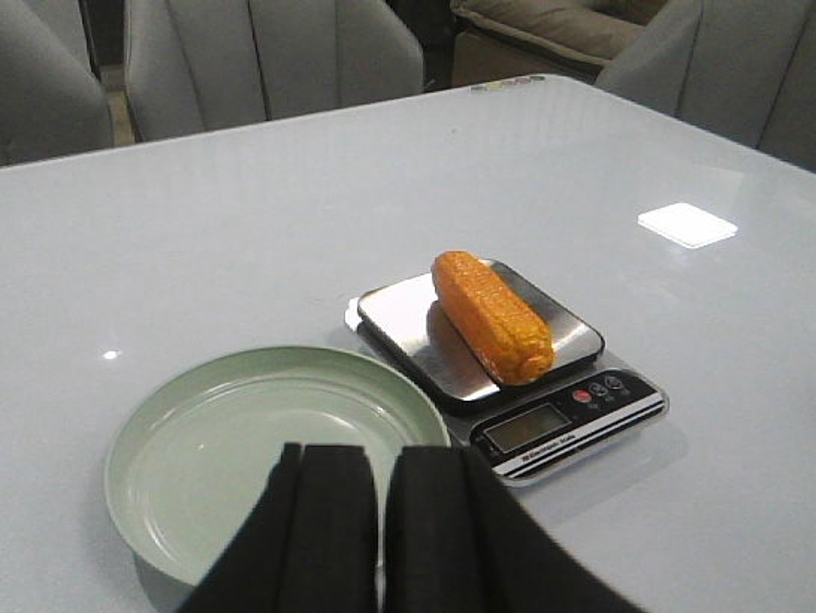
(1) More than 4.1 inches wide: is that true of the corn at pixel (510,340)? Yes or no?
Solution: No
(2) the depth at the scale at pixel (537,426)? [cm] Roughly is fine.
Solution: 46 centimeters
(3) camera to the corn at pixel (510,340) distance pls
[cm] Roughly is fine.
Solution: 45 centimeters
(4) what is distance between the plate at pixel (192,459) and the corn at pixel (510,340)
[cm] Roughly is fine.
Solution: 21 centimeters
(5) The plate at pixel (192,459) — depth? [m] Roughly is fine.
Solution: 0.44 meters
